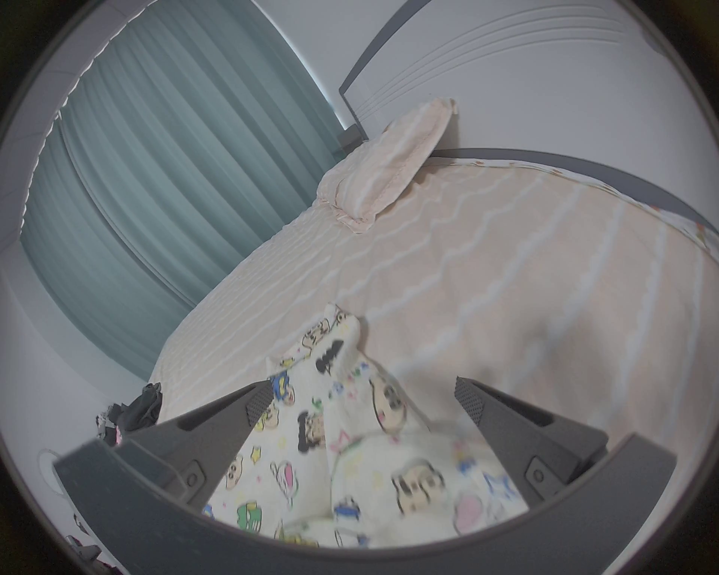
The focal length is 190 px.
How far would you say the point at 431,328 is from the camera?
0.20 meters

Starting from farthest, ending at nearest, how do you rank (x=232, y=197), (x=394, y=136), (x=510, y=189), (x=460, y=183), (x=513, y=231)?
(x=232, y=197)
(x=394, y=136)
(x=460, y=183)
(x=510, y=189)
(x=513, y=231)

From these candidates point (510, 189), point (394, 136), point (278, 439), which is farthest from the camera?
point (394, 136)

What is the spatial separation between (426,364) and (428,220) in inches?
9.94

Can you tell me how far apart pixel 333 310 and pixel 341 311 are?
14 millimetres

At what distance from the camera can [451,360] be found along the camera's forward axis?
0.530ft

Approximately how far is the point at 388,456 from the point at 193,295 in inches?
69.79

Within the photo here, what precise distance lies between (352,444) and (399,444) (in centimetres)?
4.0

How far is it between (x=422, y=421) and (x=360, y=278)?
0.22 metres

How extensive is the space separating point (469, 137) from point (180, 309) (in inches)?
80.55

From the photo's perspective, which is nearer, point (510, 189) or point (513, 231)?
point (513, 231)

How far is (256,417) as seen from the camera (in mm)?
74

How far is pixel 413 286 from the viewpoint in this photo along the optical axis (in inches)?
9.69

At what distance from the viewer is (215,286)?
1.30 metres

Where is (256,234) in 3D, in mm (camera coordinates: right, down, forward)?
(-726, -382, 1247)

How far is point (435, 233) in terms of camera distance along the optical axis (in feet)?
0.95

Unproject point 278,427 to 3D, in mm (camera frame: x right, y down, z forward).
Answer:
(-95, 165, 189)

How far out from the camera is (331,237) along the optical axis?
0.49 meters

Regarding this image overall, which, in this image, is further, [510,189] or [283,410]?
[510,189]

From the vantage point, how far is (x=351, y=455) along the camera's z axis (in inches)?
4.74

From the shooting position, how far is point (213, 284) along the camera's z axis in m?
1.29

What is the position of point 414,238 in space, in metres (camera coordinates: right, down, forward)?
(0.094, -0.083, 0.313)
